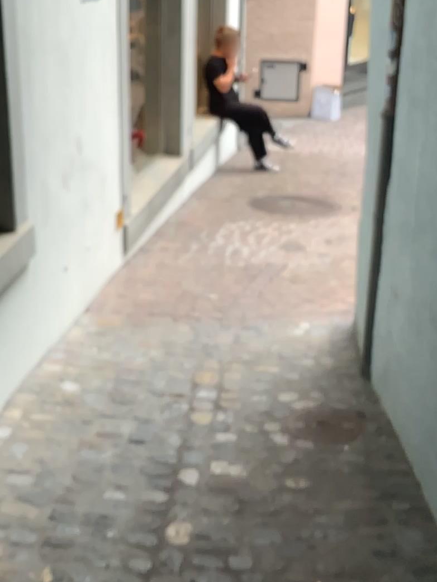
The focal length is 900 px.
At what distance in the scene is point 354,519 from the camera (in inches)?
111

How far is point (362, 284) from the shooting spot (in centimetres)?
375

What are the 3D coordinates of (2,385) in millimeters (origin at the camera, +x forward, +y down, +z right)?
(3535, 370, -853)

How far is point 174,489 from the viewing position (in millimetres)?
2991

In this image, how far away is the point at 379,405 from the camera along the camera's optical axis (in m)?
3.49

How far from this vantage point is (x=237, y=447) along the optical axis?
328 cm

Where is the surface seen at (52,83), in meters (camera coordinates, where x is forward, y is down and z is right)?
(3.98, -0.93, -0.74)

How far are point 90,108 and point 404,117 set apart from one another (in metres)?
2.05

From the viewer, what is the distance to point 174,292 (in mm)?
4913

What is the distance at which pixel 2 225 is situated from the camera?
11.5 ft

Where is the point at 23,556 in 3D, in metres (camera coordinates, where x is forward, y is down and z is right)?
(2.58, 0.76, -0.56)

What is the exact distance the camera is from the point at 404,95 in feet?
10.2

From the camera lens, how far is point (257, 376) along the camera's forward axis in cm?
390

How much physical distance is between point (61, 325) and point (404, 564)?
7.28 ft
